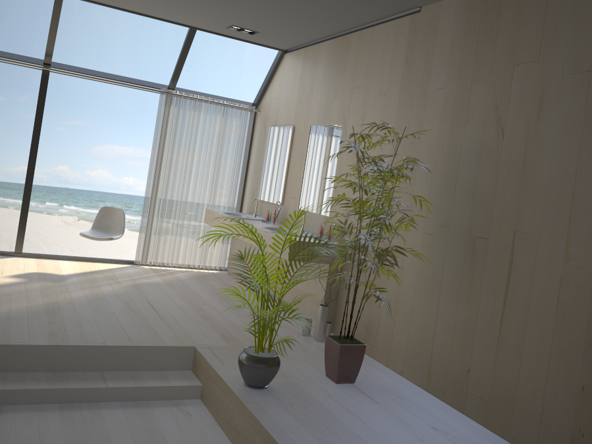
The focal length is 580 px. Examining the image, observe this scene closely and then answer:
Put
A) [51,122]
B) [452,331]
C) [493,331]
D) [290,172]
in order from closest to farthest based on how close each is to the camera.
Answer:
1. [493,331]
2. [452,331]
3. [290,172]
4. [51,122]

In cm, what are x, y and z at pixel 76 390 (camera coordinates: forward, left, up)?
(363, 133, -102)

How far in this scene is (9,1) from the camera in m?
14.8

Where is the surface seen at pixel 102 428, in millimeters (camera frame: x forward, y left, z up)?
(3368, 1085, -1152)

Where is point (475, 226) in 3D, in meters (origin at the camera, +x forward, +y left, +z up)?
(3.74, -1.14, -0.03)

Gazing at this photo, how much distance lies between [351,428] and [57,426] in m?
1.62

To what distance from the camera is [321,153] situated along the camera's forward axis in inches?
224

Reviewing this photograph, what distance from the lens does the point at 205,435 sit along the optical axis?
3475mm

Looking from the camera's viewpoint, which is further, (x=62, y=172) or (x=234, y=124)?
(x=62, y=172)

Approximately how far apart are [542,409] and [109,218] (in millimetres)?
4800

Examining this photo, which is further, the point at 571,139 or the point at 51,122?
the point at 51,122

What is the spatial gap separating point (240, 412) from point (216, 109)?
4434 millimetres

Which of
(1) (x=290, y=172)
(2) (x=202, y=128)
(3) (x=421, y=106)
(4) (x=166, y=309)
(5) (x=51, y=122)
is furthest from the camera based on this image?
(5) (x=51, y=122)

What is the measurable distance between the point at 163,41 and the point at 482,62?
14.2 metres

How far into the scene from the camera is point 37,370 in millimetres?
3771

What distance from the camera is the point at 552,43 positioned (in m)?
3.30

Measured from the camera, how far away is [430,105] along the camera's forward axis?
13.9ft

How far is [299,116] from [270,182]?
2.85 ft

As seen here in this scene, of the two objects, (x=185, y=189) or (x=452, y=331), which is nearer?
(x=452, y=331)

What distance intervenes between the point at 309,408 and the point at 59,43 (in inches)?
588

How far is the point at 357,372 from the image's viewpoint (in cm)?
394

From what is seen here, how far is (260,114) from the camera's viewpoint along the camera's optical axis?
7200mm

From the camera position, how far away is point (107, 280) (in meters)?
5.90
